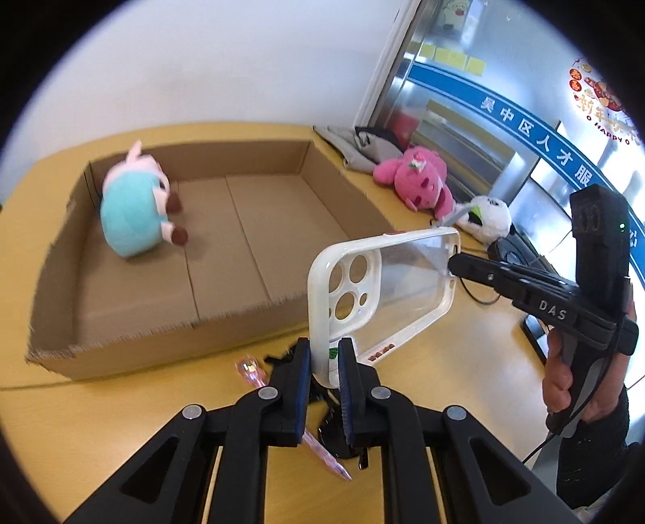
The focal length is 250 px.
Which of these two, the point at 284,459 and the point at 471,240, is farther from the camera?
the point at 471,240

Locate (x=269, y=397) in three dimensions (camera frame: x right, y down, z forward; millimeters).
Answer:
(-18, 39, 74)

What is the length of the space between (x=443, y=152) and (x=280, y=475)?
980 mm

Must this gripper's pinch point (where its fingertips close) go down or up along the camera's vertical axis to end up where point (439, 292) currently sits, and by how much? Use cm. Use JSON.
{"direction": "up", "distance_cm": 2.3}

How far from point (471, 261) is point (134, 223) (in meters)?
0.33

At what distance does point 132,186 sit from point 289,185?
0.30 meters

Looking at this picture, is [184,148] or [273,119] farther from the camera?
[273,119]

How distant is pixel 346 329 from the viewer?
129mm

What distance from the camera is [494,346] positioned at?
349 millimetres

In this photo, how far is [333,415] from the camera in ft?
0.71

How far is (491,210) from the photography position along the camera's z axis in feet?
1.72

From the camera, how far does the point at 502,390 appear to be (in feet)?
0.95

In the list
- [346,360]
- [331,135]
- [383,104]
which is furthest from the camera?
[383,104]

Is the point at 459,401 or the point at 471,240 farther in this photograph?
the point at 471,240

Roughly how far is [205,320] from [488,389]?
381 millimetres

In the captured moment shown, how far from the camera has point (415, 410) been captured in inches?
2.61

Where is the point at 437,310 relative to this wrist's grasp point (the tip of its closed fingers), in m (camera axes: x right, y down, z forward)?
(0.099, -0.007, 0.069)

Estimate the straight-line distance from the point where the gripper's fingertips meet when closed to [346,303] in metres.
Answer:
0.03

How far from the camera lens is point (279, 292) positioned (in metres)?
0.29

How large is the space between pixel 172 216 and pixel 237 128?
0.50 metres

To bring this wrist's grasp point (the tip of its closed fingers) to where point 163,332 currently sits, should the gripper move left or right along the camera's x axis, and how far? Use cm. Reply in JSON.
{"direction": "left", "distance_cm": 11.0}

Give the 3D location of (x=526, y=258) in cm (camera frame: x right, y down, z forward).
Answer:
(60.7, -6.2, 55.9)

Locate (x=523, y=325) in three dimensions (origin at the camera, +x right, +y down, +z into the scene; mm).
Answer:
(438, 101, 409)

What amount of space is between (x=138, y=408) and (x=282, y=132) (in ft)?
2.65

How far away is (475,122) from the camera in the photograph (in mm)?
591

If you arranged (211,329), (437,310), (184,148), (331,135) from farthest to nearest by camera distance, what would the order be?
(331,135) → (184,148) → (437,310) → (211,329)

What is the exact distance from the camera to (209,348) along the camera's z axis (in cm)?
20.9
